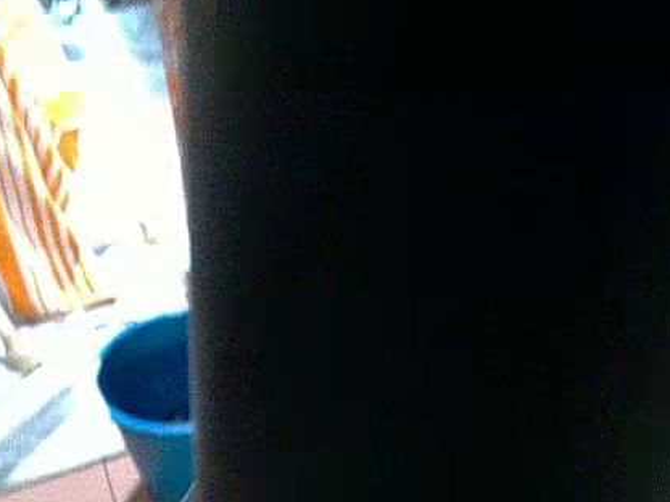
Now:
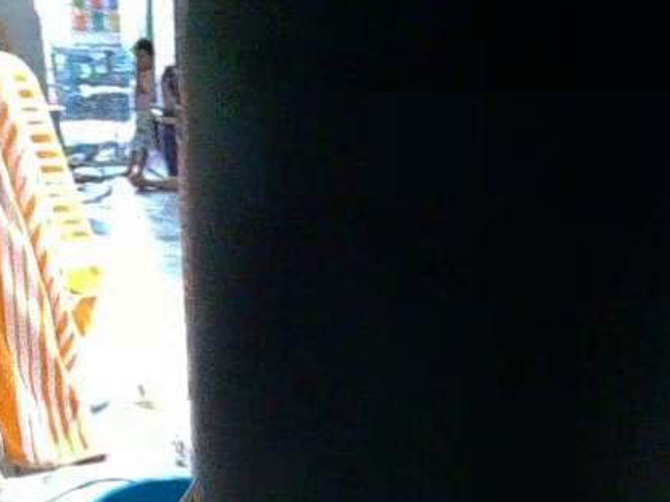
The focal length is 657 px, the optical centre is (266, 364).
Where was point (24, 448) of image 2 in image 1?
[31, 297]
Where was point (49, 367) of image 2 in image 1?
[41, 210]
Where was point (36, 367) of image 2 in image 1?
[27, 211]
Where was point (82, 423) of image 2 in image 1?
[86, 267]
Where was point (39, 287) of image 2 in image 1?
[14, 121]
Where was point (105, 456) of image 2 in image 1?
[113, 299]
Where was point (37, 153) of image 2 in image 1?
out of view
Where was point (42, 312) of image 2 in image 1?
[23, 149]
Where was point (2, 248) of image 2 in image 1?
out of view
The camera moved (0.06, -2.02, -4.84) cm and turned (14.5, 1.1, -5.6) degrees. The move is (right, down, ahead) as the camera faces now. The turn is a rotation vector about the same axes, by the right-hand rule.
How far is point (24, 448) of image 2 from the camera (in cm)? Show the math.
Same point in image 1: (31, 297)
Lens distortion: small
Corrected for the turn = (31, 297) rotated by (-14.5, -1.1, 5.6) degrees = (16, 440)
Parallax in x = 16 - 24 = -8 px, too small to triangulate
Depth by eye ≈ 141.4 cm
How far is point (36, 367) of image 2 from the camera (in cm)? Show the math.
Same point in image 1: (27, 211)
Lens distortion: small
Corrected for the turn = (27, 211) rotated by (-14.5, -1.1, 5.6) degrees = (28, 357)
Parallax in y = 357 - 367 = -10 px
Pixels from centre = 357 - 364 = -7 px
Depth = (focal length × move down - pixels from centre × move ahead) / parallax = (657 × (-2.02) - (-7) × (-4.84)) / (-10) = (-1327.14 - 33.88) / (-10) = -1361.02 / (-10) = 136.1 cm
